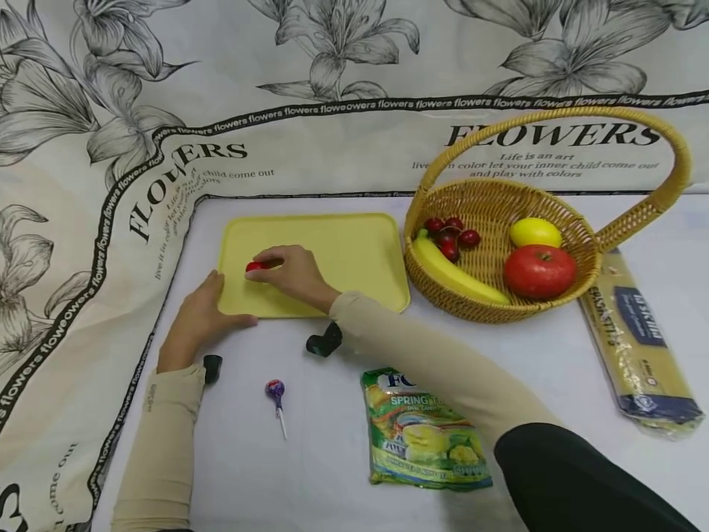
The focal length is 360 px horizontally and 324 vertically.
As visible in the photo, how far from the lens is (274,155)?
0.599m

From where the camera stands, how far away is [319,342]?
46.6 cm

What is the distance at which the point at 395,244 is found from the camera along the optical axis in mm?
616

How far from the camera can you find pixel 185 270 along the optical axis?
0.574 metres

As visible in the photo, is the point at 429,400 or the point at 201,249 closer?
the point at 429,400

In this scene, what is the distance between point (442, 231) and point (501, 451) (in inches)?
14.46

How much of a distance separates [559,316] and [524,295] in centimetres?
6.6

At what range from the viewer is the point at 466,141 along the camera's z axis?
0.397 meters

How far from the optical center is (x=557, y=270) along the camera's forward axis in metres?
0.513

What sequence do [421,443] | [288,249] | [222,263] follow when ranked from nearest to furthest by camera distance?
1. [421,443]
2. [288,249]
3. [222,263]

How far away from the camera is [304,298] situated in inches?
18.11

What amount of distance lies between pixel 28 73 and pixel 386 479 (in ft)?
1.857

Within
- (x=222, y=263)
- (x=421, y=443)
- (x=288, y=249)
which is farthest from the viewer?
(x=222, y=263)

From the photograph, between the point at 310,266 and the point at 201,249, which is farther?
the point at 201,249

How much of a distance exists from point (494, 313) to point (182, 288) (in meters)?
0.467

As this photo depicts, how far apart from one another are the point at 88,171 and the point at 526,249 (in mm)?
574

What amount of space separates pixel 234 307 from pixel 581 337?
1.615 feet

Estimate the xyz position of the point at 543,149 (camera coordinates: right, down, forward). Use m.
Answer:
(0.297, -0.207, 0.627)

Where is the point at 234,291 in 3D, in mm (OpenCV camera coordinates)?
(-196, 46, 559)

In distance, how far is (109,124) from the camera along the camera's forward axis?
0.360 m

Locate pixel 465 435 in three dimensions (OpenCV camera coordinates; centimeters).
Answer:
(12.6, 21.7, 43.9)

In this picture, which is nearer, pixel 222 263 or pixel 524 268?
pixel 524 268

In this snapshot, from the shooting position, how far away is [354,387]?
47.9cm
